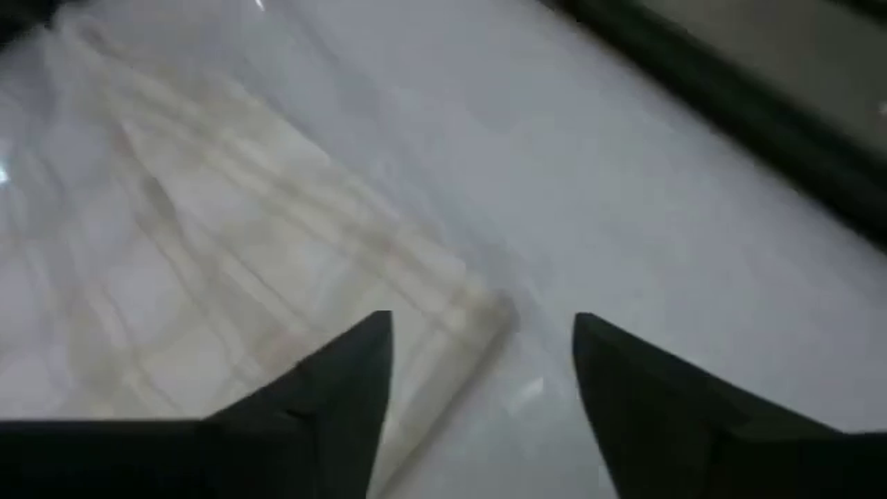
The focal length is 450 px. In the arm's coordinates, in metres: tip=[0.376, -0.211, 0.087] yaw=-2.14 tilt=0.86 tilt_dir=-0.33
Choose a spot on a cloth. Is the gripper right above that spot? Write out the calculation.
Cloth: pixel (201, 248)
Going straight down, the gripper lands at: (529, 387)
Gap right in the image ≈ -0.173 m
Gap up in the image ≈ 0.081 m
Image right, in the arm's axes = (cos(yaw), sin(yaw)) = (cos(-2.14), sin(-2.14)) = (-0.539, -0.842)
Image up, in the arm's axes = (-sin(yaw), cos(yaw)) = (0.842, -0.539)
Move = gap right * image right + gap up * image up = -0.173 * (-0.539, -0.842) + 0.081 * (0.842, -0.539) = (0.161, 0.102) m
New position = tip + move = (0.376, -0.211) + (0.161, 0.102) = (0.537, -0.109) m
Distance to move = sqrt(0.161^2 + 0.102^2) = 0.191 m
Lined up (within 0.02 m)? 0.191 >= 0.02, so no
